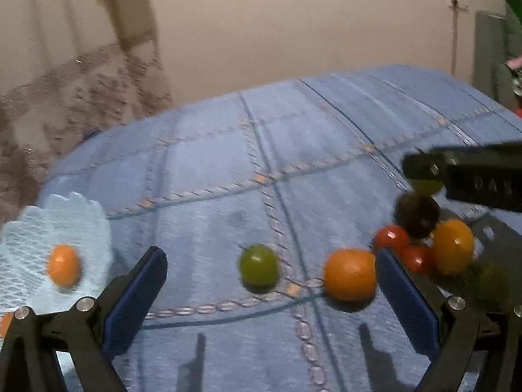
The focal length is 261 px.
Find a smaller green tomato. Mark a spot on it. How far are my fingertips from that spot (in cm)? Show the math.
Where the fingertips would meet: pixel (268, 245), depth ≈ 13.1 cm
Smaller green tomato: pixel (258, 266), depth ≈ 16.8 cm
Forward = object depth − fingertip depth = 16.8 − 13.1 = 3.7 cm
Right of the fingertips ≈ -0.7 cm
Down from the fingertips ≈ 2.5 cm
Total distance = √(forward² + right² + down²) = √(3.7² + (-0.7)² + 2.5²) = 4.5 cm
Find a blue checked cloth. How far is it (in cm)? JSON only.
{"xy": [229, 161], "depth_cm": 30.2}
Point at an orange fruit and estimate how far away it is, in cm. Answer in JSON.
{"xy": [350, 274], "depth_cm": 14.4}
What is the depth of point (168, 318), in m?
0.160
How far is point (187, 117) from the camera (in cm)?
43.3
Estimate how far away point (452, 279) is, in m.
0.147
